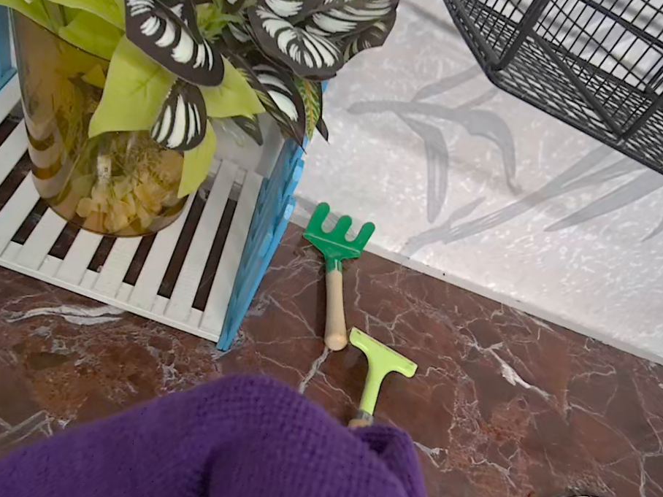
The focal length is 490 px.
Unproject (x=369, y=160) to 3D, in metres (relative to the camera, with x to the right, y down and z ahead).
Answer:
(0.038, -0.086, 0.555)

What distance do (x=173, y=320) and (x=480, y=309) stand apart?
380 millimetres

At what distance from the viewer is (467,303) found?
614mm

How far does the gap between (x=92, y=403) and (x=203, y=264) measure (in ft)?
0.502

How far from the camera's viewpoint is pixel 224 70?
259mm

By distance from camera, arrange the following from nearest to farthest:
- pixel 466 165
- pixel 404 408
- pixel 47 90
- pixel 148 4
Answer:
pixel 148 4
pixel 47 90
pixel 404 408
pixel 466 165

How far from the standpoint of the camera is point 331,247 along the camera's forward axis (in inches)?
21.75

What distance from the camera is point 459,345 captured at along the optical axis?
56.3cm

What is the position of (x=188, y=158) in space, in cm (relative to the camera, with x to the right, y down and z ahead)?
(-7.7, -4.4, 26.3)

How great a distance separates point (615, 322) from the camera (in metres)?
0.708

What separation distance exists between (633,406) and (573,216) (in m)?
0.240

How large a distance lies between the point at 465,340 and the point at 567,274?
0.182 m

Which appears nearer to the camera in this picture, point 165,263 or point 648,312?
point 165,263

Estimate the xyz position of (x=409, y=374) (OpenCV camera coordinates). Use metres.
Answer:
(0.073, 0.115, 0.465)

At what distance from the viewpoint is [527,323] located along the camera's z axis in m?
0.638

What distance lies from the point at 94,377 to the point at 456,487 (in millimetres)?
334

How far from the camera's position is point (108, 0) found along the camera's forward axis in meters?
0.258

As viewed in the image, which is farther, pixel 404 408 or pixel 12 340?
pixel 404 408

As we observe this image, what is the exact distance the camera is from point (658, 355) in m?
0.728

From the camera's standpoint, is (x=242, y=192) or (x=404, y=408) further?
(x=242, y=192)

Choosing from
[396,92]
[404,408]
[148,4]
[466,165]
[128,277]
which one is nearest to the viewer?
[148,4]

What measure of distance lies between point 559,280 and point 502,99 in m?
0.264

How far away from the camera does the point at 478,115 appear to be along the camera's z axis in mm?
524
